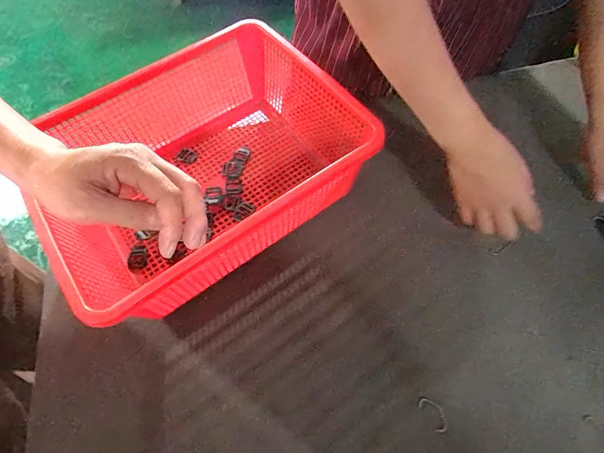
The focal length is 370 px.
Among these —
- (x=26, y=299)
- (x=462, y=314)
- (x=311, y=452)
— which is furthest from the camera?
(x=26, y=299)

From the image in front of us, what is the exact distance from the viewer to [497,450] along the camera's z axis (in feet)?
1.155

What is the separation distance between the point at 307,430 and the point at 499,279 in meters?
0.271

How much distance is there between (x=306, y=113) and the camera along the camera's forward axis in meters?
0.499

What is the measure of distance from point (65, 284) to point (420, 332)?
354 millimetres

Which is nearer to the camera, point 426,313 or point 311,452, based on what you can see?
point 311,452

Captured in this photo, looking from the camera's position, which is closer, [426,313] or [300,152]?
[426,313]

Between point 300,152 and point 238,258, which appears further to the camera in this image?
point 300,152

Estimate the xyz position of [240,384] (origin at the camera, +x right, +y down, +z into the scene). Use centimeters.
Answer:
(-6.5, 16.9, 39.7)

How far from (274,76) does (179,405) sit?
0.424 metres

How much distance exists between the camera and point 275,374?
0.401 m

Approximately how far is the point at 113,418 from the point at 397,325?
0.313m

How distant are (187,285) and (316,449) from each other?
0.209m

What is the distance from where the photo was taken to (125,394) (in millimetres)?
391

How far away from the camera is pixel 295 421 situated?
0.382 metres

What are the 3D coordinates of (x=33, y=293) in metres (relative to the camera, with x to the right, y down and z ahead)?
(-0.360, 0.089, 0.498)

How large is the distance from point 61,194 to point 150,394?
249 mm

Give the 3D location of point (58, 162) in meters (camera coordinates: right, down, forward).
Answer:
(-0.164, -0.043, 0.249)

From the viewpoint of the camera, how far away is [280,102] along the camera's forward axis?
532 millimetres

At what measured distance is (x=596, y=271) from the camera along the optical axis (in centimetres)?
44.0

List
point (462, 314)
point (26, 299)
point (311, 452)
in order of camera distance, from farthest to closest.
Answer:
point (26, 299) > point (462, 314) > point (311, 452)

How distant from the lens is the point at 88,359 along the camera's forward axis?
1.332ft

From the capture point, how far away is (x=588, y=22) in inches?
21.37
